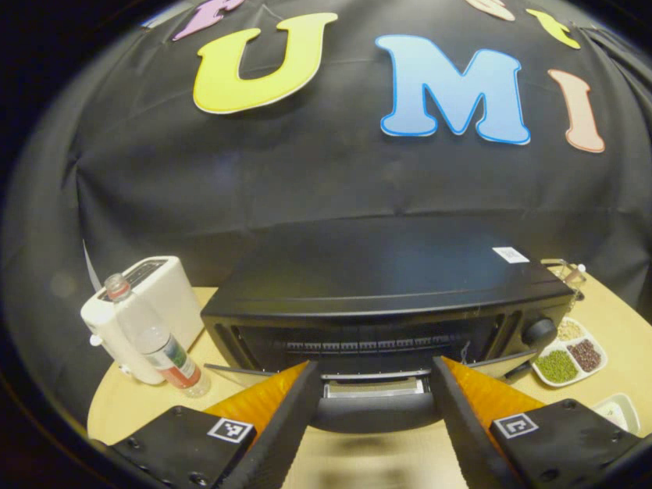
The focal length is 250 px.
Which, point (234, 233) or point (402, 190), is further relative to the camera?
point (234, 233)

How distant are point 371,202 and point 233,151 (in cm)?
30.8

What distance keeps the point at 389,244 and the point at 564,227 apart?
53.8 cm

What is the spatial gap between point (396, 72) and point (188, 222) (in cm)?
57.9

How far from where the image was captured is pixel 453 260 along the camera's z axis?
0.742ft

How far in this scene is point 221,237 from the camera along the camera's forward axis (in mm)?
537

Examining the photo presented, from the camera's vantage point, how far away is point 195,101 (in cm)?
41.2

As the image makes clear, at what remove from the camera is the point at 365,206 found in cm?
47.9

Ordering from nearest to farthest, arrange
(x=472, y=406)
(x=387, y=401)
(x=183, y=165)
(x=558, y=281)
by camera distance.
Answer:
(x=472, y=406) < (x=387, y=401) < (x=558, y=281) < (x=183, y=165)

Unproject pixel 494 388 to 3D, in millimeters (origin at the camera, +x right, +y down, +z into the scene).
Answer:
(77, 79, 80)

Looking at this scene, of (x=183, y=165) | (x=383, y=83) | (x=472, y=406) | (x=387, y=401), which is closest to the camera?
(x=472, y=406)

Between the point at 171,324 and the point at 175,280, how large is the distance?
8.9cm

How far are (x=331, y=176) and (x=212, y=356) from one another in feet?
1.431

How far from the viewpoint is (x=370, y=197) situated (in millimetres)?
471

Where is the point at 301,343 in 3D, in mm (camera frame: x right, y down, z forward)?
(-38, 153, 320)

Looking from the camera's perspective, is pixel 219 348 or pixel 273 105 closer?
pixel 219 348

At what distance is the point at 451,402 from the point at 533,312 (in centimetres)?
14.2

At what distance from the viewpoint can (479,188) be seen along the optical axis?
428 millimetres

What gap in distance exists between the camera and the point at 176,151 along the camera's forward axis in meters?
0.462

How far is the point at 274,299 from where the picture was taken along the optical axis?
0.648 ft

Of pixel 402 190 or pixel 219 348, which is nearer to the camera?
pixel 219 348

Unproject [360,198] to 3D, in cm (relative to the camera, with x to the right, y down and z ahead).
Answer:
(6.5, -10.1, 47.4)

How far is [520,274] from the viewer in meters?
0.178
